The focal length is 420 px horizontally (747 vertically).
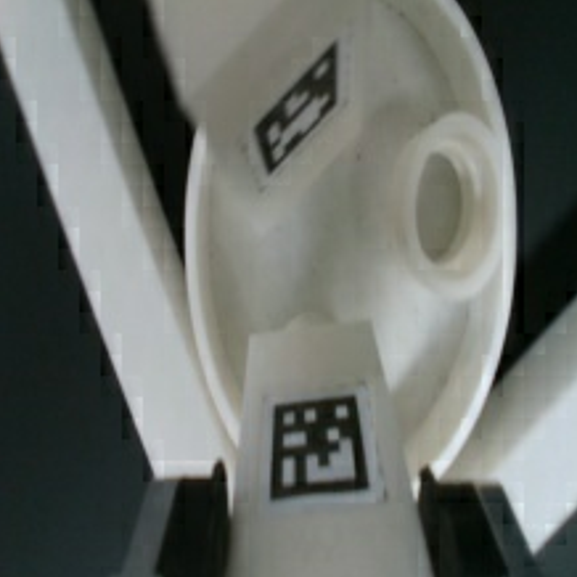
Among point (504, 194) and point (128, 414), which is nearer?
point (504, 194)

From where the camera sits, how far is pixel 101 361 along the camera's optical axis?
0.16 m

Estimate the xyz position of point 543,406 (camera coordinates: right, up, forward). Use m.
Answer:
(0.082, -0.021, 0.134)

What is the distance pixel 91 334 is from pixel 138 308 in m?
0.04

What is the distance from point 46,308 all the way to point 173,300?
6.1 cm

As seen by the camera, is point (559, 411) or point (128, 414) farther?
point (128, 414)

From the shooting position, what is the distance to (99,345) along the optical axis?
15.9 cm

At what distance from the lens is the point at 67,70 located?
0.412ft

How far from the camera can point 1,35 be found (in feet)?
0.41

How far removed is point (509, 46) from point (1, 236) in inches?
7.60

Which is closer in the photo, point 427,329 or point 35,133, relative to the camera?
point 35,133

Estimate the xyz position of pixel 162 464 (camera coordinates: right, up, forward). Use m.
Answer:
(-0.039, -0.031, 0.131)

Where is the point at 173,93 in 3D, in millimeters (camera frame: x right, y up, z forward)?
(-42, 40, 155)

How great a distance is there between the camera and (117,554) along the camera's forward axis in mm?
163

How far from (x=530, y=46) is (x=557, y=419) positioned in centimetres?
7.8

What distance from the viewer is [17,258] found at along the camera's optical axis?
0.520 ft

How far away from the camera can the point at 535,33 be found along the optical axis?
0.15 metres

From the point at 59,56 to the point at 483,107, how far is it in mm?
130

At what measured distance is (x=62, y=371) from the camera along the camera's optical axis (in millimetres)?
160

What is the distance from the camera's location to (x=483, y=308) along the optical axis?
0.472 feet

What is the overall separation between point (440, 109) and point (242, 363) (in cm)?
8.6
